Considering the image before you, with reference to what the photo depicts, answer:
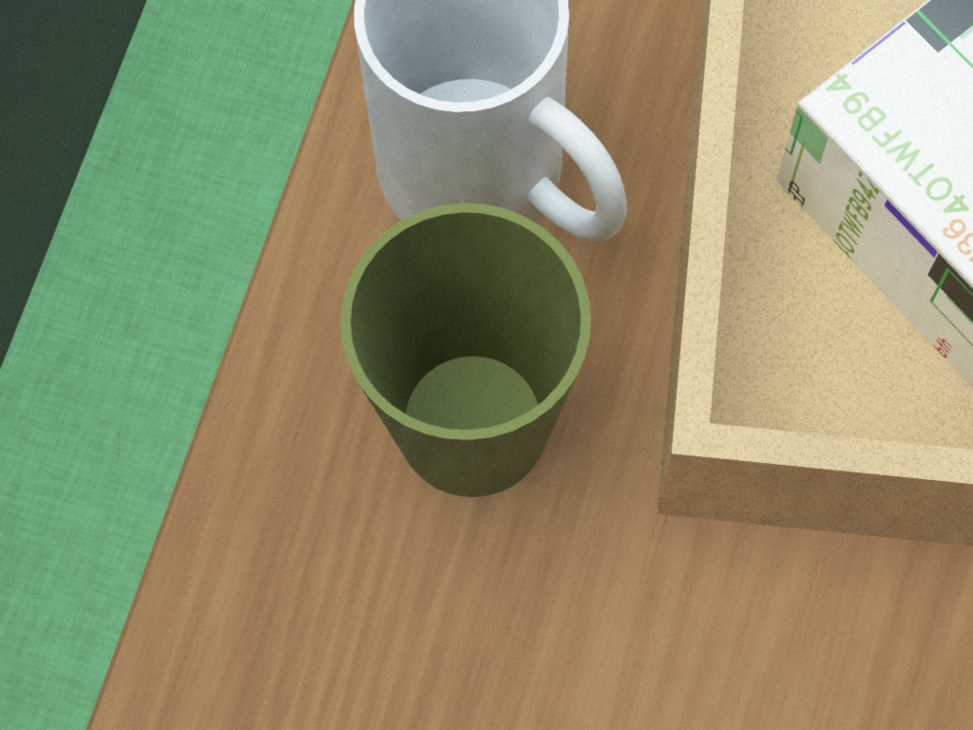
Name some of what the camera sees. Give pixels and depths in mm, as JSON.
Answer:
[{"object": "mug", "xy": [484, 133], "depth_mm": 686}]

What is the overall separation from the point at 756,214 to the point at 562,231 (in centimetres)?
6.8

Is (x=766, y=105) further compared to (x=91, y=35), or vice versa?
(x=91, y=35)

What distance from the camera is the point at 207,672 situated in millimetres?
731

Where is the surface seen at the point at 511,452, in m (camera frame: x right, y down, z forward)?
(0.008, 0.027, 0.680)

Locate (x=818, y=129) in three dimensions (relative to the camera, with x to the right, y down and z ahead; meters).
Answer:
(0.108, -0.076, 0.718)

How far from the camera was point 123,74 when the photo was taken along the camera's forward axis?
1582 millimetres

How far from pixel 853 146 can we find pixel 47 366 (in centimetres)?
90.9

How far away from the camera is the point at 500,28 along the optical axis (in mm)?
750

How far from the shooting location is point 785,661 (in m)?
0.730

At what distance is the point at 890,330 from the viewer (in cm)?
76.2

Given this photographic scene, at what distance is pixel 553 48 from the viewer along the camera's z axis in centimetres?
67.5

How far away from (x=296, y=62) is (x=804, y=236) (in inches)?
34.03

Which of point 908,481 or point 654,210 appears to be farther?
point 654,210

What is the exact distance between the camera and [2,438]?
4.919 ft

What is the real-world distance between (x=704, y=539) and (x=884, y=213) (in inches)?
4.87

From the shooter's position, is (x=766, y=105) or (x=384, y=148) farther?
(x=766, y=105)

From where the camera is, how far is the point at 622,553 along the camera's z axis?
742 mm
